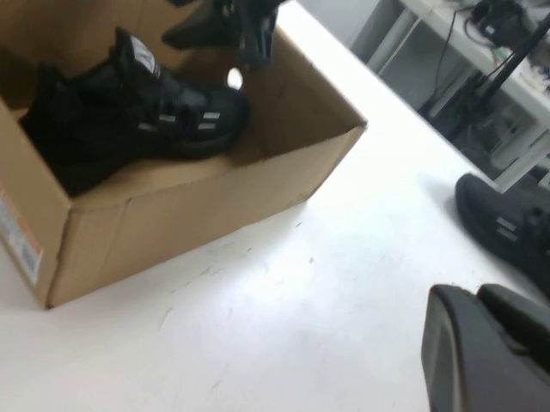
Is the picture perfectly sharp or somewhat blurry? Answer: Somewhat blurry
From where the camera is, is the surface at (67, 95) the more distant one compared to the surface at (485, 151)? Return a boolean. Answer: false
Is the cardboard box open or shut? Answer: Open
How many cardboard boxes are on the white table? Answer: One
